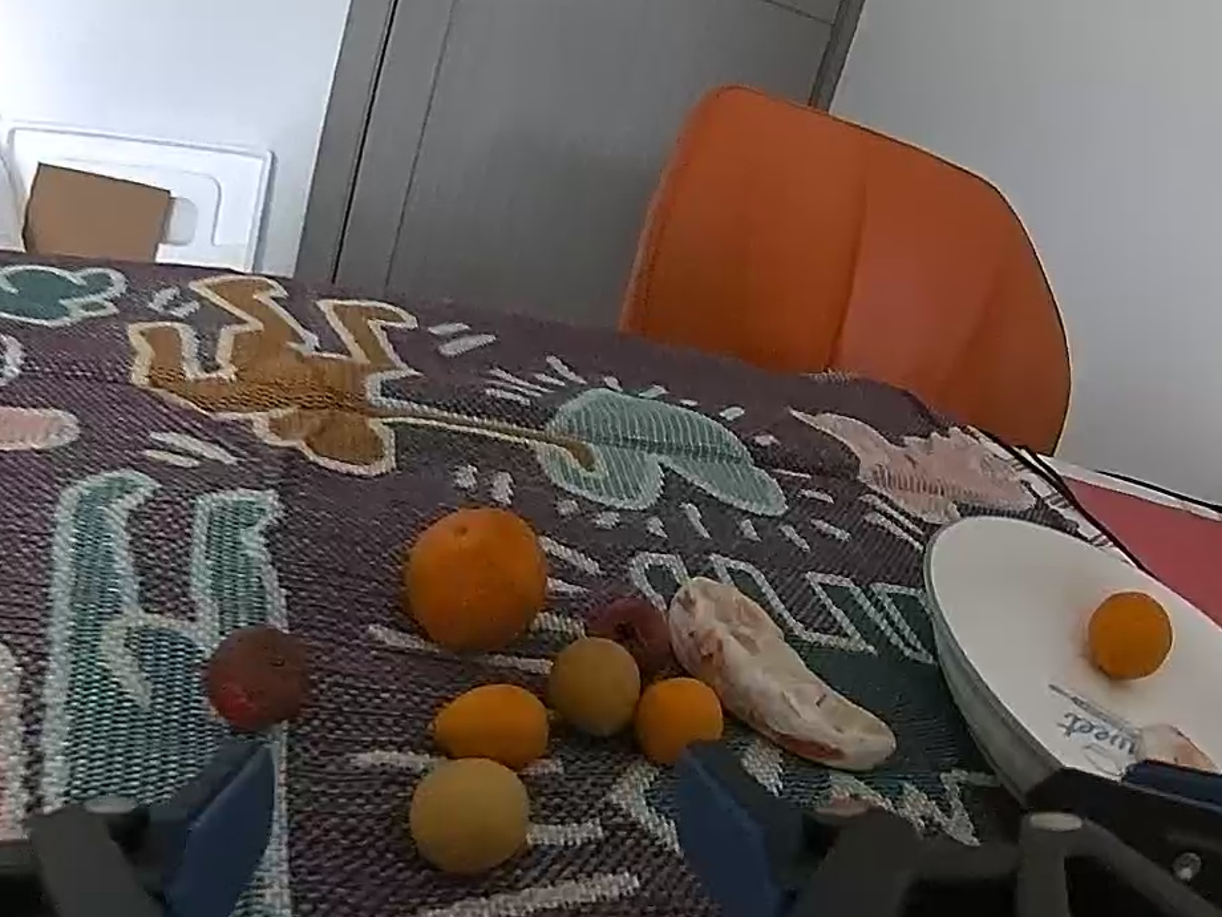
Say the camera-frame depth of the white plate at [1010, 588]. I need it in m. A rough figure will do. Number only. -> 0.36
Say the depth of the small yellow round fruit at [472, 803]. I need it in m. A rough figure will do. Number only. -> 0.21
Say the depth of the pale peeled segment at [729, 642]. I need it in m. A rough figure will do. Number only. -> 0.29
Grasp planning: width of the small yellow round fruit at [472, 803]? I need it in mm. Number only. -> 27
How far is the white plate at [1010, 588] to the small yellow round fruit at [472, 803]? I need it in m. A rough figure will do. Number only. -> 0.27
